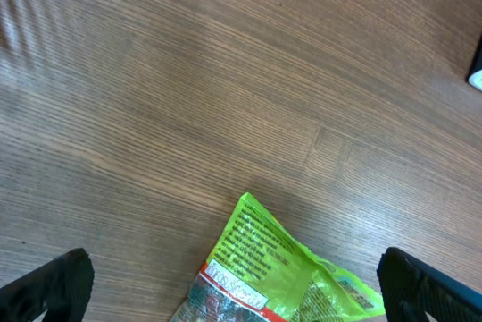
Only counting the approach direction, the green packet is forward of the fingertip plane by 7.9 centimetres.
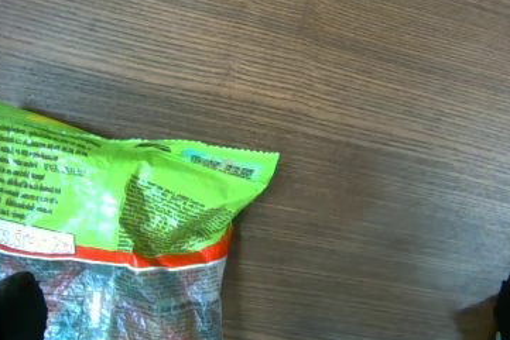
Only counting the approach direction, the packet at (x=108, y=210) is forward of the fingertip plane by 10.3 centimetres.
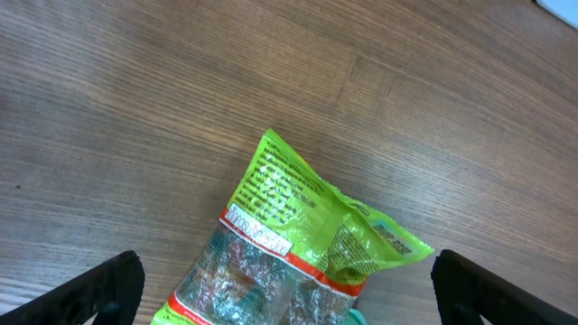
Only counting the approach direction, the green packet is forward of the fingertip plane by 7.8 centimetres.
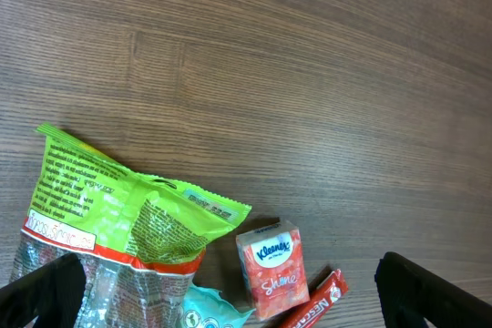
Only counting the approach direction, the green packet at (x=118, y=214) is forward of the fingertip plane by 8.0 centimetres.
